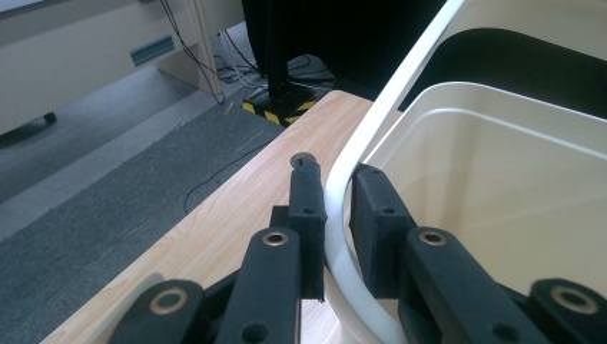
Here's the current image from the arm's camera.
1. Would you say the spot at pixel [574, 205] lies more than 40 cm from where the camera is? Answer yes or no.
no
2. How far from the camera would you say the spot at pixel [39, 135] is?
150.2 cm
3. Quick one: the spot at pixel [465, 151] or the spot at pixel [241, 232], which is farther out from the camera?
the spot at pixel [241, 232]
4. Which one is more distant from the lens: the spot at pixel [47, 225] or the spot at pixel [327, 25]?
the spot at pixel [327, 25]
5. Please estimate how far the spot at pixel [241, 232] lies from the spot at pixel [465, 151].
34.6 cm
